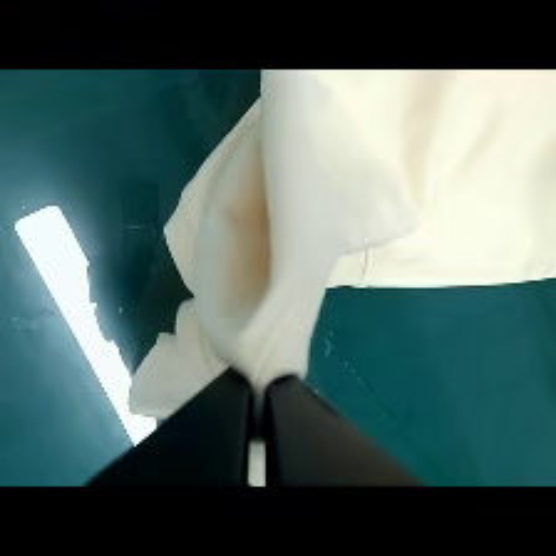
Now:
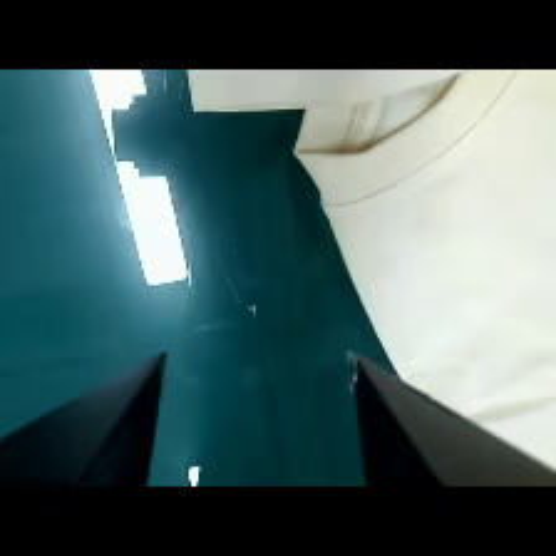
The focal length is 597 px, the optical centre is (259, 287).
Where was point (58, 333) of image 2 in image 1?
out of view
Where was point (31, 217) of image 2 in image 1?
out of view
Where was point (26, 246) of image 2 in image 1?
out of view
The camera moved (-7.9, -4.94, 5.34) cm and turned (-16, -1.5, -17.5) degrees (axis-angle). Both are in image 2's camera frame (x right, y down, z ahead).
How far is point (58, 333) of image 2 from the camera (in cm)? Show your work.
Same point in image 1: out of view, so can't triangulate
Estimated depth ≈ 32.1 cm
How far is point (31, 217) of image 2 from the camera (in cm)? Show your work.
Same point in image 1: out of view, so can't triangulate
Estimated depth ≈ 29.6 cm
